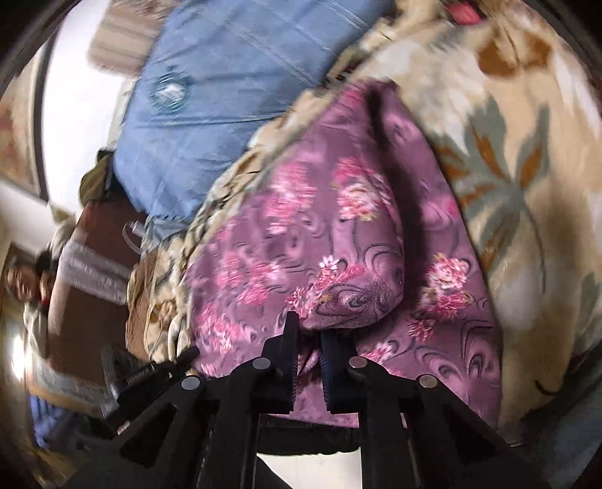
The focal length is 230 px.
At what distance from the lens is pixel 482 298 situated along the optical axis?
10.3 cm

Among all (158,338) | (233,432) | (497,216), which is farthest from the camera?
(158,338)

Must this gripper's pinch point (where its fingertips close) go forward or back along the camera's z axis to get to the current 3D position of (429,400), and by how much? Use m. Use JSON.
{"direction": "back", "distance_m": 0.070}

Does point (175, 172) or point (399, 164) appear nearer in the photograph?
point (399, 164)

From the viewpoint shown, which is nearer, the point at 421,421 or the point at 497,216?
the point at 421,421

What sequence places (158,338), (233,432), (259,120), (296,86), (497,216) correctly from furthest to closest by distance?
1. (158,338)
2. (259,120)
3. (296,86)
4. (497,216)
5. (233,432)

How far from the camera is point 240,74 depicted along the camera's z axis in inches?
13.74

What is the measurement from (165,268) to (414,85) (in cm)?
69.3

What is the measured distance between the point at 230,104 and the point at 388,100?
15.31 inches

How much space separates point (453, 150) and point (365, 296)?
12.9cm

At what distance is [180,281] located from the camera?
0.509 metres

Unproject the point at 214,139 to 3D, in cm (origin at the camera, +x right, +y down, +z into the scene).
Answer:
(-21.3, -28.0, 47.4)

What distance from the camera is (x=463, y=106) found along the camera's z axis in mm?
128

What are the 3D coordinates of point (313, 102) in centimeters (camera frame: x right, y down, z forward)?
(1.7, -26.0, 32.8)

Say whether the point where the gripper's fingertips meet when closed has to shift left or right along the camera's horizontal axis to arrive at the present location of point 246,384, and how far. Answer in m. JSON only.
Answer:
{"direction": "left", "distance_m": 0.021}

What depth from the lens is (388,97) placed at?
0.162m

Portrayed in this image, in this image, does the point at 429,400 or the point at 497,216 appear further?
the point at 497,216

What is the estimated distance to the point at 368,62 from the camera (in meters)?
0.251

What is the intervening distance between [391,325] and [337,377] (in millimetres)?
79

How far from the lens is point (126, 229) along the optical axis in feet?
2.240

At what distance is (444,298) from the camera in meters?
0.120

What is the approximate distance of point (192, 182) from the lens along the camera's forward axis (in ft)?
1.897

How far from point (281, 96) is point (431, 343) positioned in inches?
18.37

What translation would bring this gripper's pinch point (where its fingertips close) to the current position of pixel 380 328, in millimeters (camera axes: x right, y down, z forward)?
(51, 12, 19)

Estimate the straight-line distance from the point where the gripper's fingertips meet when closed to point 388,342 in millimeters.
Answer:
62

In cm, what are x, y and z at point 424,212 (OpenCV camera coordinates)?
(7.9, -2.9, 13.6)
